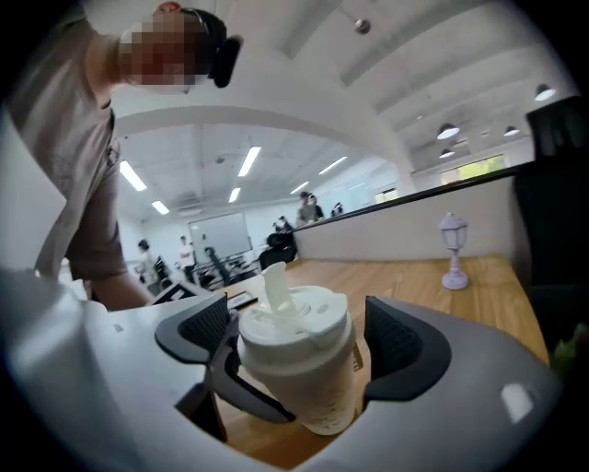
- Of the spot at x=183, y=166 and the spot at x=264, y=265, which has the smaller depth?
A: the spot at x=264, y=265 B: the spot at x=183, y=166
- A
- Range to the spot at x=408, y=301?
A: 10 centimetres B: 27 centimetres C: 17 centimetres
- B
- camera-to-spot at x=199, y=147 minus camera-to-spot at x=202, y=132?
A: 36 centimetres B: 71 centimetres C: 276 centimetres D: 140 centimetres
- A
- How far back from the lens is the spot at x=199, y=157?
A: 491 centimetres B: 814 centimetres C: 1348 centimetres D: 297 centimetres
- D
